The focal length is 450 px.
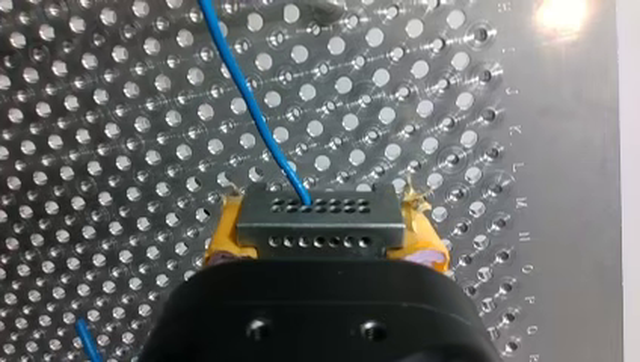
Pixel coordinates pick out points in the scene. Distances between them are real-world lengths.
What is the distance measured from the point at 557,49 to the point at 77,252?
0.308 m

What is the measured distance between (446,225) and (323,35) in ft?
0.407

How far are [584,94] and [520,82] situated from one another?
0.032m

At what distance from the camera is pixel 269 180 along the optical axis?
265 mm

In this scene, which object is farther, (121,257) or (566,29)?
(121,257)

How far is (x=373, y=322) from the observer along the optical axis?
0.251ft

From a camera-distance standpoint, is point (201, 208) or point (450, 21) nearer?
point (450, 21)

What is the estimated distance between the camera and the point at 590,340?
263mm

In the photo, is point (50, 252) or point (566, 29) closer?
point (566, 29)

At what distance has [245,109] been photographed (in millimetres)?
255

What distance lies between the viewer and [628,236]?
244 mm

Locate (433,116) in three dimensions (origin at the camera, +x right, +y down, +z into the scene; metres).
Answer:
(0.061, -0.037, 0.239)

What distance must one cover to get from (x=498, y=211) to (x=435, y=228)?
1.38 inches

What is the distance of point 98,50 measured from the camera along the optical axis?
257 millimetres

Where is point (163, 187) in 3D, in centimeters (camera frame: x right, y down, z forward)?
(-9.5, 0.1, 27.7)

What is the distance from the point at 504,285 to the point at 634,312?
7.4cm

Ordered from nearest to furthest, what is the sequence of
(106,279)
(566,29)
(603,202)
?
(566,29) → (603,202) → (106,279)

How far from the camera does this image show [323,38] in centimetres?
23.6

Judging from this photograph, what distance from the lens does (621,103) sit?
0.735 feet

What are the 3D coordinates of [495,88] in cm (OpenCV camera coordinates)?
(9.0, -5.0, 23.0)

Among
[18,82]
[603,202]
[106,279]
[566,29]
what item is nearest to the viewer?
[566,29]

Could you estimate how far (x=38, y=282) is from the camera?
31.5 centimetres
